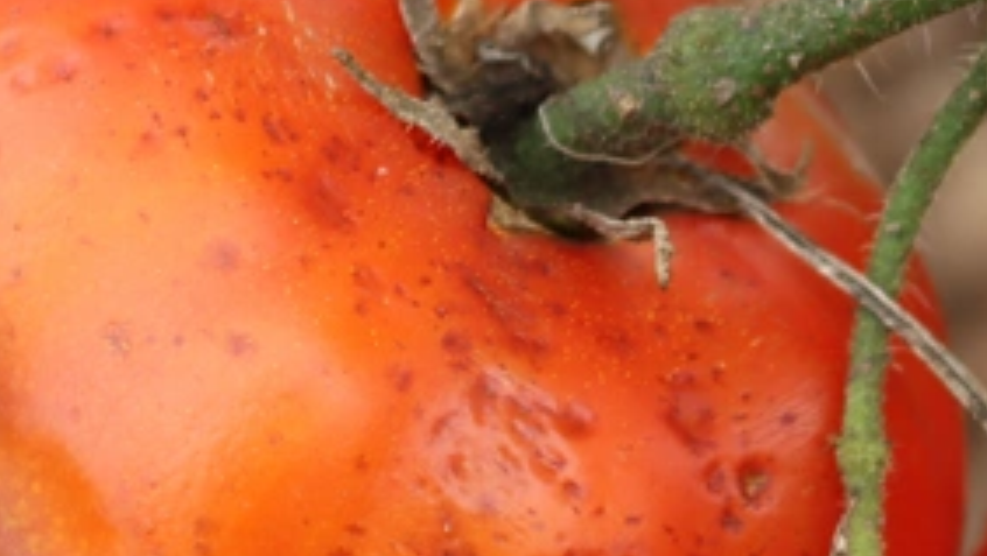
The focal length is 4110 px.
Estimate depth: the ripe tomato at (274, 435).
Around 9 inches
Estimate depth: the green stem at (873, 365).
Around 9 inches
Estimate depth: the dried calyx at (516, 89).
Around 9 inches
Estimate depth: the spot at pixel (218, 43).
Around 9 inches
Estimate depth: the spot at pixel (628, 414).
Around 9 inches
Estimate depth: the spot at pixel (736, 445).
Around 9 inches
